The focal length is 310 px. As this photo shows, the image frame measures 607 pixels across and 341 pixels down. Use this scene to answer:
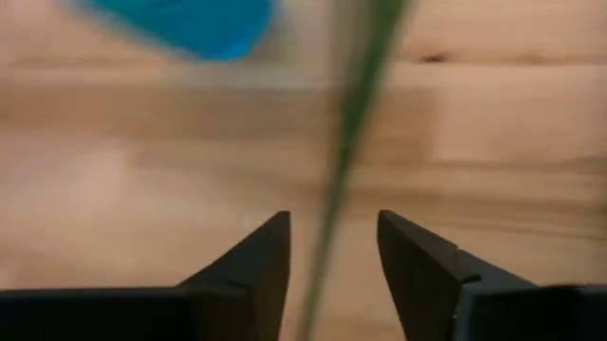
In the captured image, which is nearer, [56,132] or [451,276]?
[451,276]

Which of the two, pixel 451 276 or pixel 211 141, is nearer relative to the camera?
pixel 451 276

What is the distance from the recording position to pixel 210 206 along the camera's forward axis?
0.174 m

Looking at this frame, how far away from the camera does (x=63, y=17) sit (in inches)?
7.61

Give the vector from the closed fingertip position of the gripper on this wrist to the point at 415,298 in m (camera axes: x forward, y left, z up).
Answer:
(-0.032, -0.016, -0.014)

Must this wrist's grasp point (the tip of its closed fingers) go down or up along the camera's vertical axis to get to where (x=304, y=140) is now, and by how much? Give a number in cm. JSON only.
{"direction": "up", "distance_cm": 3.5}

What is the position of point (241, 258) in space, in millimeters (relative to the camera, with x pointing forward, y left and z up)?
(70, 15, -20)

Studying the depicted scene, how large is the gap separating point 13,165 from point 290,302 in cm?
20.6

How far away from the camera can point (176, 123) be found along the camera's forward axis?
0.582ft

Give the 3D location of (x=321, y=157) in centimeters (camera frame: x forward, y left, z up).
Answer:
(16.0, -0.7, 0.7)

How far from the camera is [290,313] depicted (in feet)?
0.541

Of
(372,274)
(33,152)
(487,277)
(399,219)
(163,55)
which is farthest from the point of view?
(33,152)

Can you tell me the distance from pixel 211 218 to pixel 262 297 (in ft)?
0.385

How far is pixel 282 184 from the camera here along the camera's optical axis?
0.541 ft

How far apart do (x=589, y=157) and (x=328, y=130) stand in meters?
0.118

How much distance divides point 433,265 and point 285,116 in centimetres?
11.6

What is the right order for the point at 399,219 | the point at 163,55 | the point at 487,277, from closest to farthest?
the point at 487,277
the point at 399,219
the point at 163,55

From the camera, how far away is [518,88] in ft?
0.462

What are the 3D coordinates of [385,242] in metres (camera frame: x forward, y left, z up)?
(0.098, -0.024, -0.023)

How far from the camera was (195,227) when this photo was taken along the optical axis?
0.577 ft

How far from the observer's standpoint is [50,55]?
0.643 feet

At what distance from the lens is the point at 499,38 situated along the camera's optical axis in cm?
14.2

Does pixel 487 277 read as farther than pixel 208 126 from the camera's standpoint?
No

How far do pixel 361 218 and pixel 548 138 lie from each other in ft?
0.304

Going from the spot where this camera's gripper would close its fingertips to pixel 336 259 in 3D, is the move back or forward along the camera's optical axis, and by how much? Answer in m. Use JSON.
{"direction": "forward", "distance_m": 0.050}

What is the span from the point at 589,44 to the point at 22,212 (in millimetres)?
333

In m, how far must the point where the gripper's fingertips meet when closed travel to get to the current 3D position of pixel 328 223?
0.051
